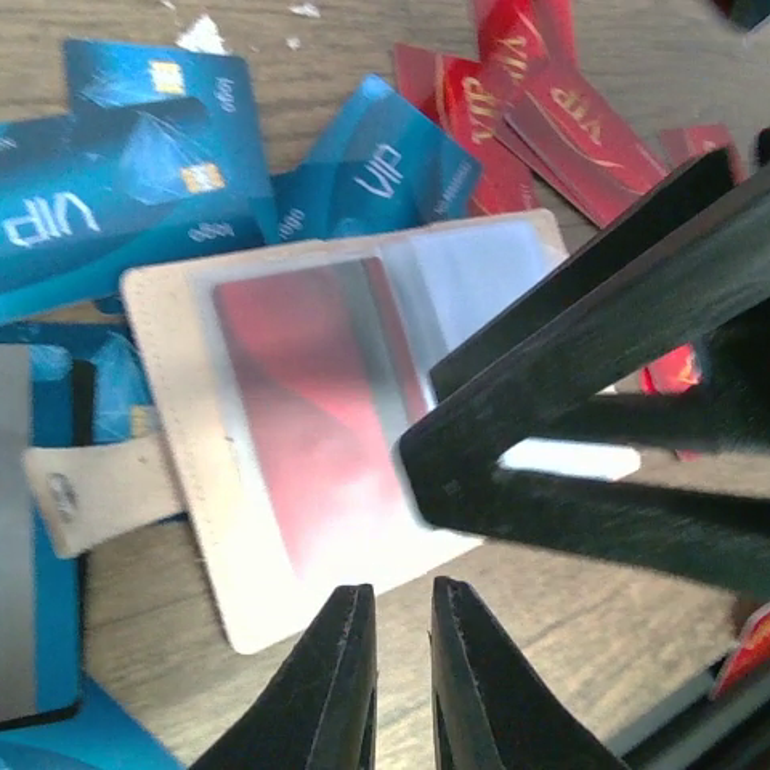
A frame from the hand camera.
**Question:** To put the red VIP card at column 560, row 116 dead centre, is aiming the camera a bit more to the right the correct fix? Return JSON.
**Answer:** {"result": "yes"}

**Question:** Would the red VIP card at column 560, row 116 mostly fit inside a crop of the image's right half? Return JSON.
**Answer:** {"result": "yes"}

